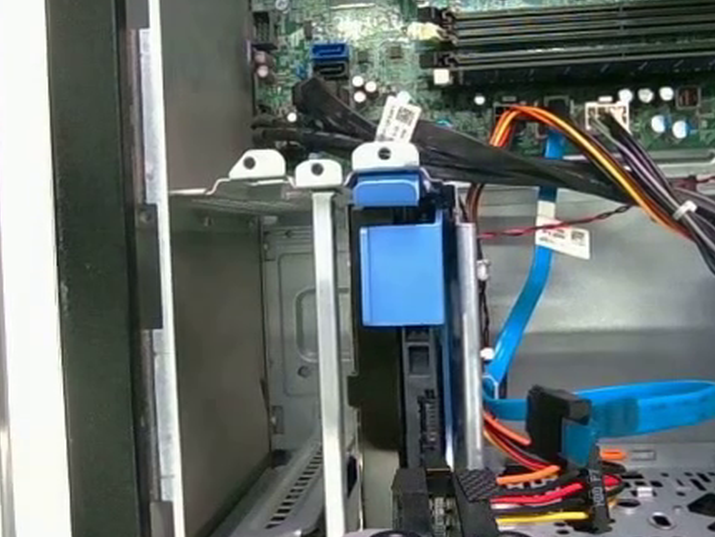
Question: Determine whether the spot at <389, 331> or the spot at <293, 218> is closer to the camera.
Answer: spot at <389, 331>

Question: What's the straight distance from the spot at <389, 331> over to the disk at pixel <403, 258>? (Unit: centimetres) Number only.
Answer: 2.1

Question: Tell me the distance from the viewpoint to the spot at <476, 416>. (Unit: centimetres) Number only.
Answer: 18.2

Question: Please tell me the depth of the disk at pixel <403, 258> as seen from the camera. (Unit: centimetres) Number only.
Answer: 17.1

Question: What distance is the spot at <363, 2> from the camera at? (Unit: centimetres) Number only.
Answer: 30.9

